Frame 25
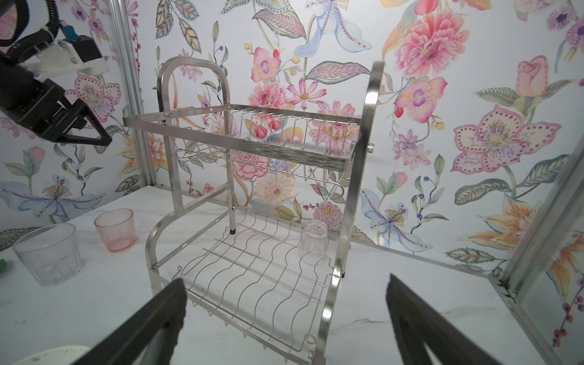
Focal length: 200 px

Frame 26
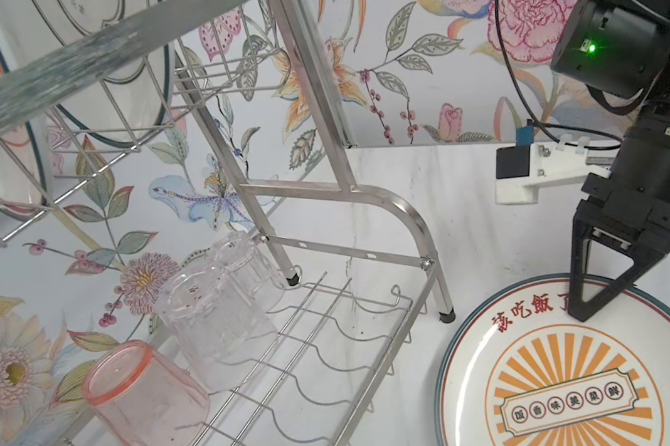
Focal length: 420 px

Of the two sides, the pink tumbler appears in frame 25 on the left.
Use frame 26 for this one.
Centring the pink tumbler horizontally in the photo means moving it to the right.
